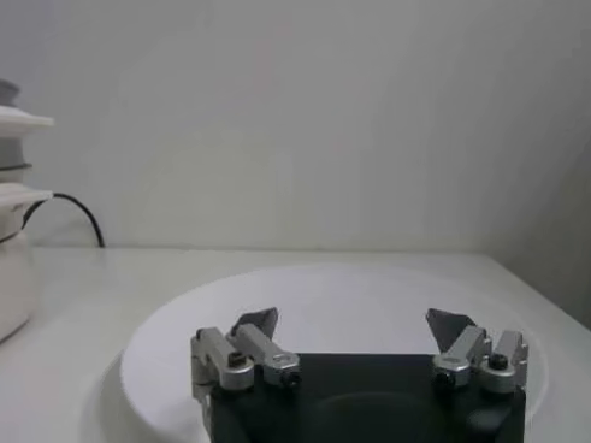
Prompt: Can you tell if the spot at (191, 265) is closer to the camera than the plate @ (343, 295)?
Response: No

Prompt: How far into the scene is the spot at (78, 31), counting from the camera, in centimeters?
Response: About 62.4 cm

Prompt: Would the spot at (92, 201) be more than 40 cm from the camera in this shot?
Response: Yes

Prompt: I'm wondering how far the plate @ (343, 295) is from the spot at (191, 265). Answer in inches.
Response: About 10.0 in

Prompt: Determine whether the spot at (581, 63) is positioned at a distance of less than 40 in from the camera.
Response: Yes

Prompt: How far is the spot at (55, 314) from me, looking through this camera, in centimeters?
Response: About 42.8 cm

